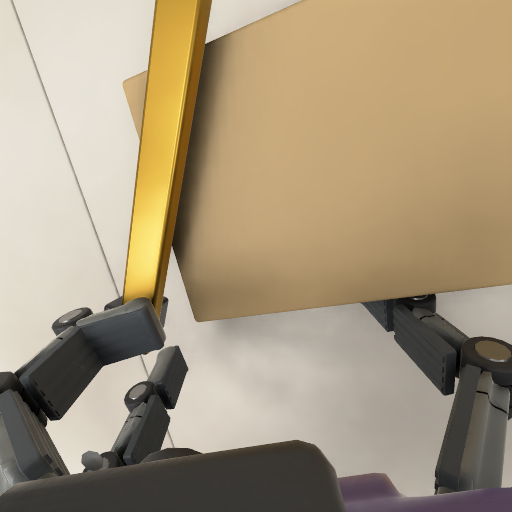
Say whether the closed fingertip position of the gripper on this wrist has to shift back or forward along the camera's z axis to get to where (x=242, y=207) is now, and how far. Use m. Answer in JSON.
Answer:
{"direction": "back", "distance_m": 0.043}

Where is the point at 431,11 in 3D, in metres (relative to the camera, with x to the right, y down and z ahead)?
(0.053, -0.074, 0.080)

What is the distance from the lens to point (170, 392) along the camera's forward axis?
0.146 metres

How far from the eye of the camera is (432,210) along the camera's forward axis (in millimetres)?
93

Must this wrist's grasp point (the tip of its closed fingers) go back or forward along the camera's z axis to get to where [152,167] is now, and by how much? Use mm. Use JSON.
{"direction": "back", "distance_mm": 52}

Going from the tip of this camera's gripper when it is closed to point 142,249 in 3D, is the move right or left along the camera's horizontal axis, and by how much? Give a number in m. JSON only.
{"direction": "left", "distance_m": 0.051}

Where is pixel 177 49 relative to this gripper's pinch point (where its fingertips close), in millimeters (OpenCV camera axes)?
(-30, -99, -64)

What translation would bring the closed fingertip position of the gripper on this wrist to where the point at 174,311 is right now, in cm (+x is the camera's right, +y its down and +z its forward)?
(-6.7, 1.2, 5.3)

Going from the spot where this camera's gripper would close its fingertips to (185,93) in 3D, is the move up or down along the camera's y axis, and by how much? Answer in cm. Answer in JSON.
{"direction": "up", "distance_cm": 8.6}

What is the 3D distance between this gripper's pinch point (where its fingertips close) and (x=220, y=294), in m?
0.039

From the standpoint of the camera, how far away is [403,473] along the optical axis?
0.631 ft

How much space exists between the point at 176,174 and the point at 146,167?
0.039ft

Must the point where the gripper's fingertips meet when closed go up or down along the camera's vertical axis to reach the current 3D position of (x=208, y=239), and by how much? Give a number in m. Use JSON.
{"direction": "up", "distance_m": 0.038}

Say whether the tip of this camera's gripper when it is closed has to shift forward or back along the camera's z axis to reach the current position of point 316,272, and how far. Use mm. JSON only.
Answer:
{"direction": "back", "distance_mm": 43}

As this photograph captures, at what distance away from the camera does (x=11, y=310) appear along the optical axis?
0.247 metres

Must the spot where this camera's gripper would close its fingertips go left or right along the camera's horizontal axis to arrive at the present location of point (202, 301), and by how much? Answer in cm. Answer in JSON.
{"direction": "left", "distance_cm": 2.9}

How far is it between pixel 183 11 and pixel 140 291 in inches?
4.02

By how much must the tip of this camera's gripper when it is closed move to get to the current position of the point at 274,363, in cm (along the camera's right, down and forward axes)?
(0.9, 4.9, 4.3)

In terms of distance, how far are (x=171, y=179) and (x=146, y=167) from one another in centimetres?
1.1

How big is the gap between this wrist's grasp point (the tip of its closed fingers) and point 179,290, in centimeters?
7.8
